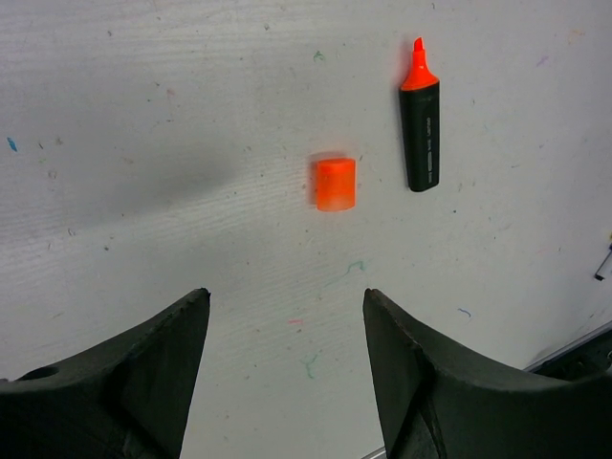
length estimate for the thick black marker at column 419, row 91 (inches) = 4
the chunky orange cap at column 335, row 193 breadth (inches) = 1
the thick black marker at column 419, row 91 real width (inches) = 1
